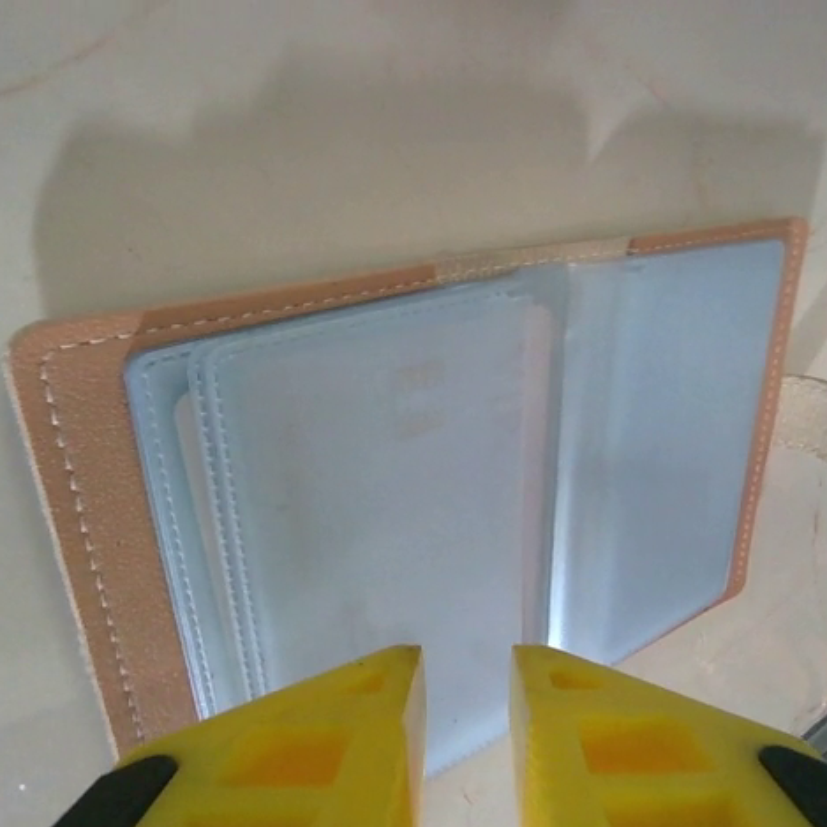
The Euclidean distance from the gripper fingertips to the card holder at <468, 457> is 0.038 m.
